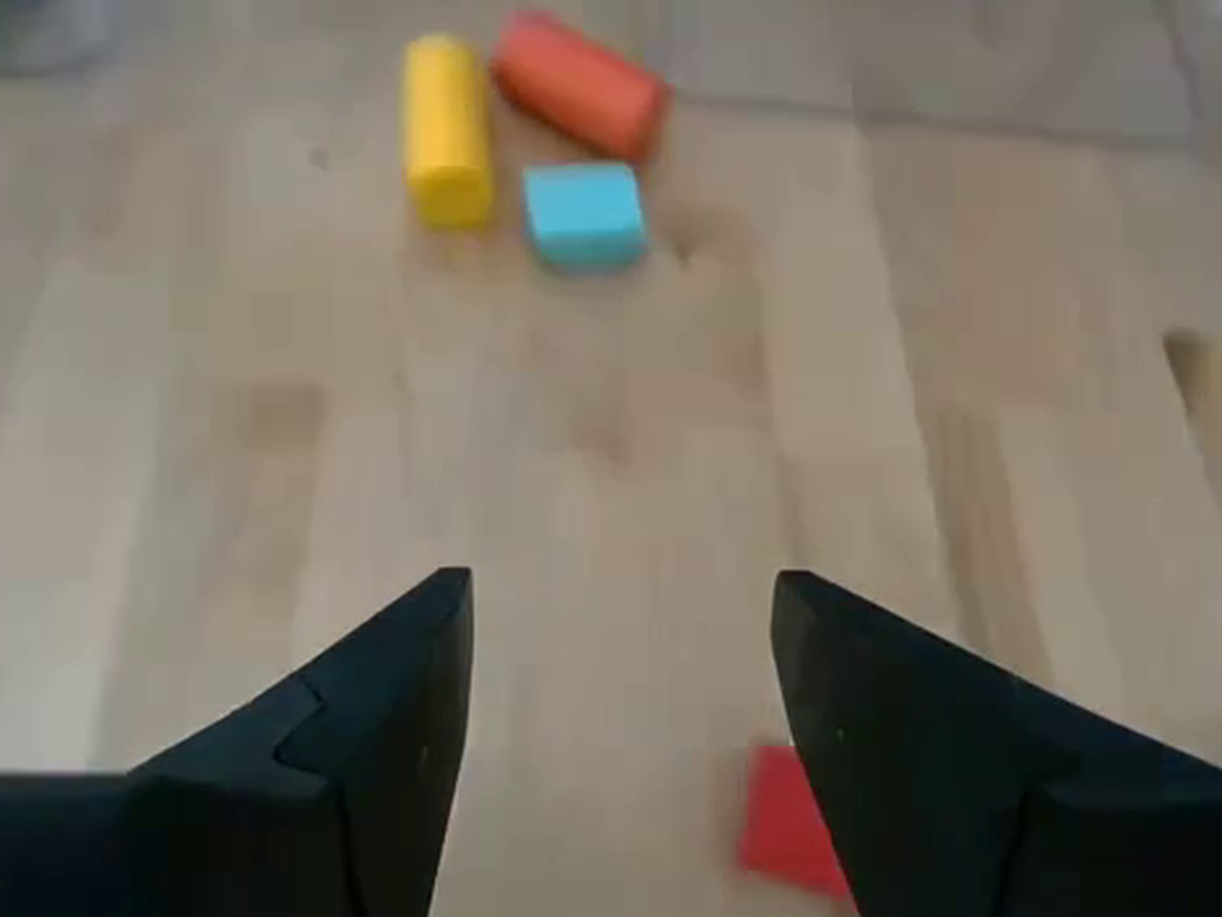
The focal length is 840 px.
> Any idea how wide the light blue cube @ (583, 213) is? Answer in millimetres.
39 millimetres
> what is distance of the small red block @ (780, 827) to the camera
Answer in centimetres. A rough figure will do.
20 centimetres
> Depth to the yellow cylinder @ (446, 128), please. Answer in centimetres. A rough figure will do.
27 centimetres
